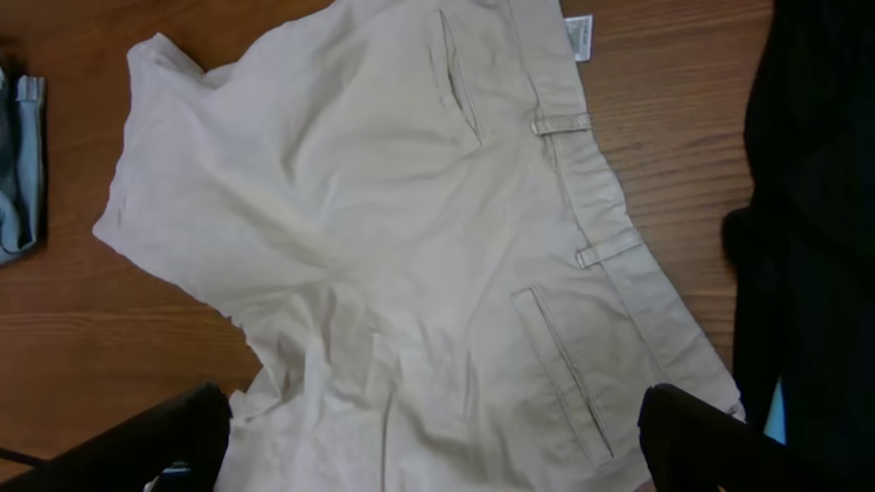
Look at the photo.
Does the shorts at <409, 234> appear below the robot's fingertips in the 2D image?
no

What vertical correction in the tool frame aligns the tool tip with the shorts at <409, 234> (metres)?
0.089 down

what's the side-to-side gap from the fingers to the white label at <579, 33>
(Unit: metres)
0.121 to the right

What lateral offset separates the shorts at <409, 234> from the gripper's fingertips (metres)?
0.024 to the left

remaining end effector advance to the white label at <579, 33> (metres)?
0.345

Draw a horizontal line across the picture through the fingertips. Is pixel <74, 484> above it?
no

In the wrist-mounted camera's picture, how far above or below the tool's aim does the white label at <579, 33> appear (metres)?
0.079 up

